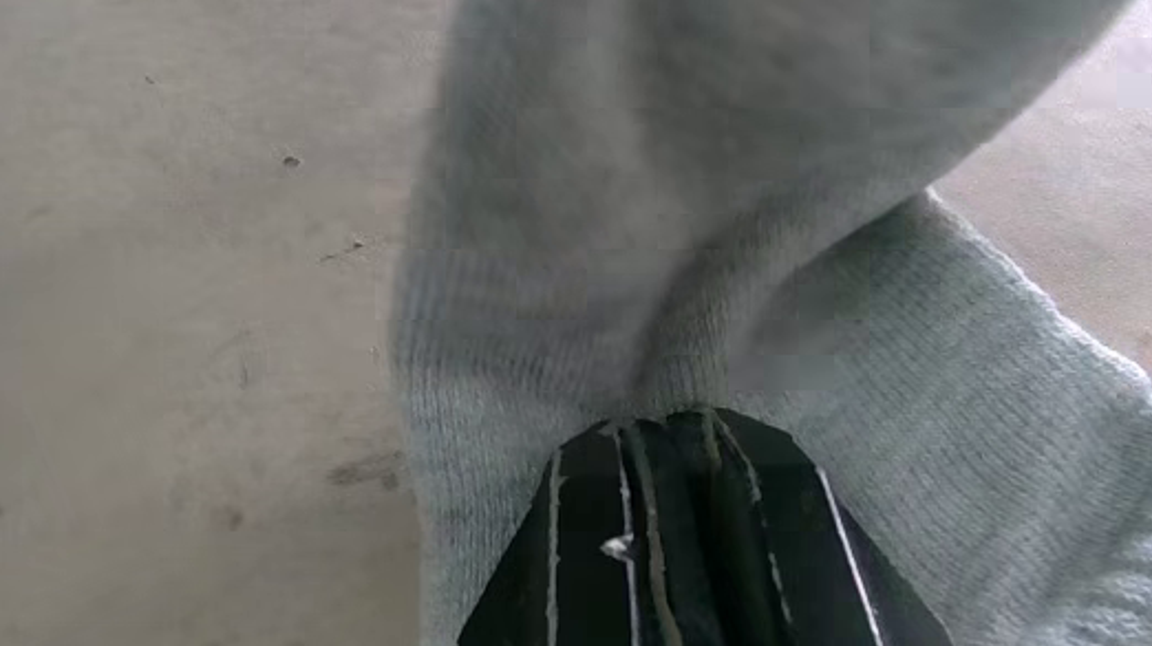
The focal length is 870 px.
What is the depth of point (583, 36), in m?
0.07
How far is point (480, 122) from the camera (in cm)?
7.9
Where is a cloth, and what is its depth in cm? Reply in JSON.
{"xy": [736, 36], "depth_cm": 7.9}
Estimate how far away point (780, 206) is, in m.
0.10
